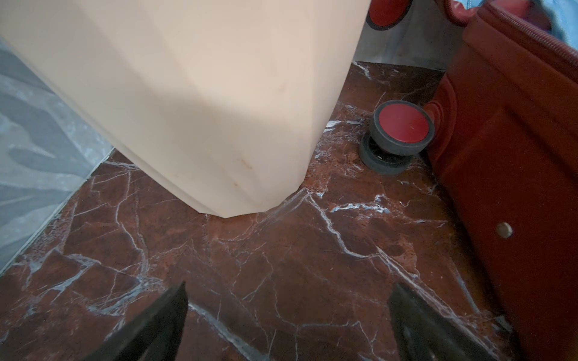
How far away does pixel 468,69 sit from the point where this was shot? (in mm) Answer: It's about 162 mm away.
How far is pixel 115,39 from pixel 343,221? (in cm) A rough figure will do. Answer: Close to 18 cm.
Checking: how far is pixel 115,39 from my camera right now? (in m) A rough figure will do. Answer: I'd estimate 0.05 m.
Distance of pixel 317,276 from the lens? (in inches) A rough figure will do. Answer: About 6 in.
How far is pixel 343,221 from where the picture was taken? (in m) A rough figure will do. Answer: 0.18 m, roughly.
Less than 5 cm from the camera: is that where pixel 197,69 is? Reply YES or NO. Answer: NO
